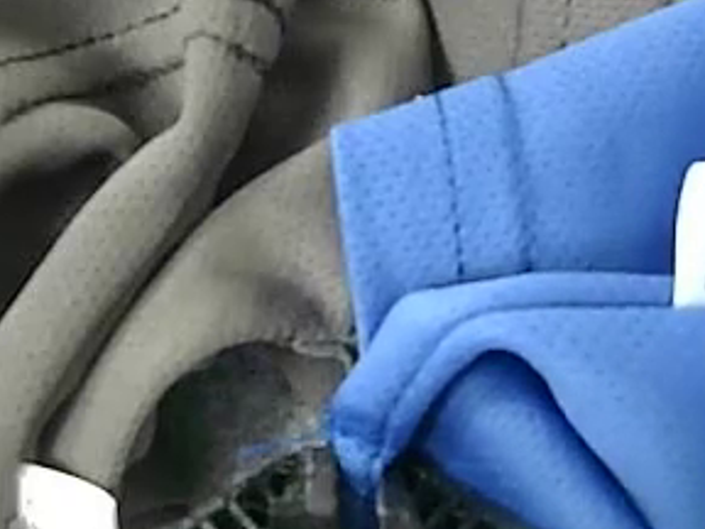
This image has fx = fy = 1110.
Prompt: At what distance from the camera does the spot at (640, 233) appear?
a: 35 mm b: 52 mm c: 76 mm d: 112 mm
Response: d

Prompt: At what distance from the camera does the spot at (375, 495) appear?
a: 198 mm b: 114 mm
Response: b

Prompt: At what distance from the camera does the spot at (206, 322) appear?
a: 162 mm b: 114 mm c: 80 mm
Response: b

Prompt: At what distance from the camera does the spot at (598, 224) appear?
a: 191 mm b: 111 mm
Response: b

